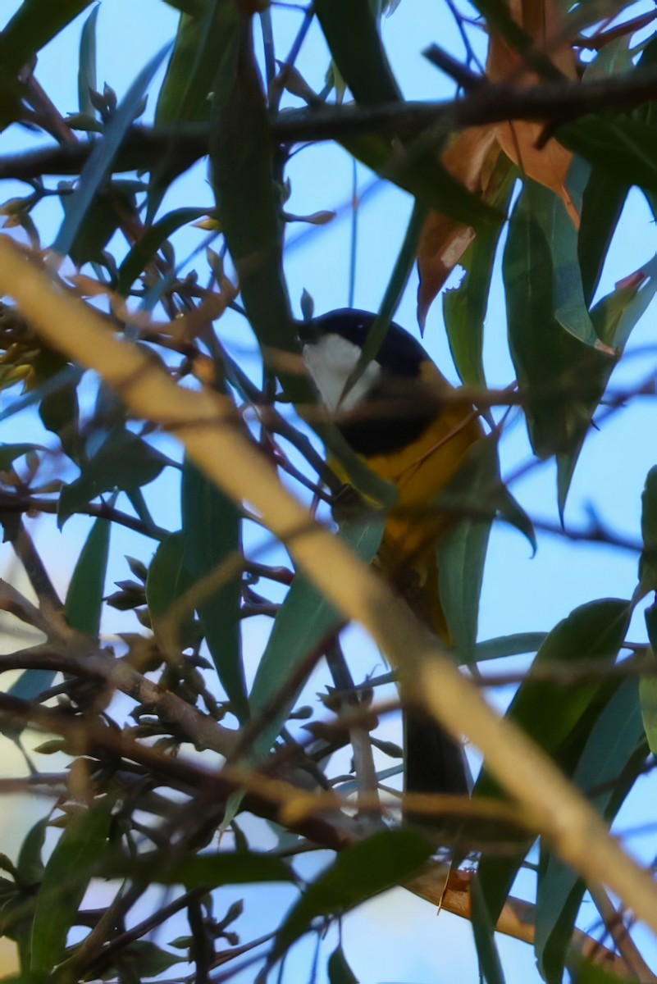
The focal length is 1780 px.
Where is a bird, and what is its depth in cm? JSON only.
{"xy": [416, 469], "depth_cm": 61.1}
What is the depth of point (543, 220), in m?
0.462
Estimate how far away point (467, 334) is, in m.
0.488
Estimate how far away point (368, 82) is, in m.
0.375
